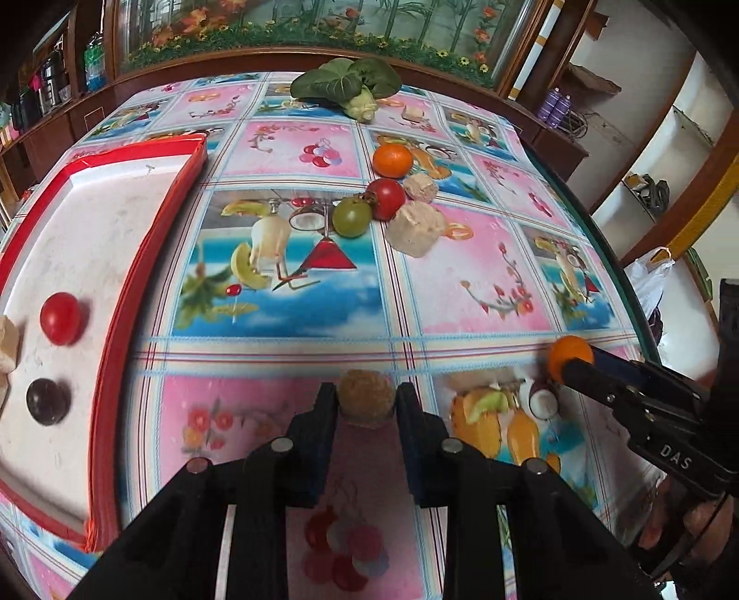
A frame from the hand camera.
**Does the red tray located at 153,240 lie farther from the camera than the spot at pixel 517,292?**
no

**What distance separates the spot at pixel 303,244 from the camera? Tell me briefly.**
Estimated at 176 millimeters.

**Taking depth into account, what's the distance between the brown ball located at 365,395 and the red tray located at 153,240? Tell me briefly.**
Around 143 millimeters, point to point.

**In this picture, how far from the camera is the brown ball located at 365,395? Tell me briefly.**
110 millimeters or so.

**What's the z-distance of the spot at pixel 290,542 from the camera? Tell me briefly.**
The depth is 94 millimeters.

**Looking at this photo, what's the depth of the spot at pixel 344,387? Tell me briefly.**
It's 112 millimeters away.

